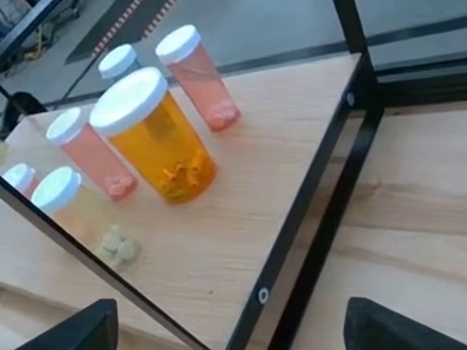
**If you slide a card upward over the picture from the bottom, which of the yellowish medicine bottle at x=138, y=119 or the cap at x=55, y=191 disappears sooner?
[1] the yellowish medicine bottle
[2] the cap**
2

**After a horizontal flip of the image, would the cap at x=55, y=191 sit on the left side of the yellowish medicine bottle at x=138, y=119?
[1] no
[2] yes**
1

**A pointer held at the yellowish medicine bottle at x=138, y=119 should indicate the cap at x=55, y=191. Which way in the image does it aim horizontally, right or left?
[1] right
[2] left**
2

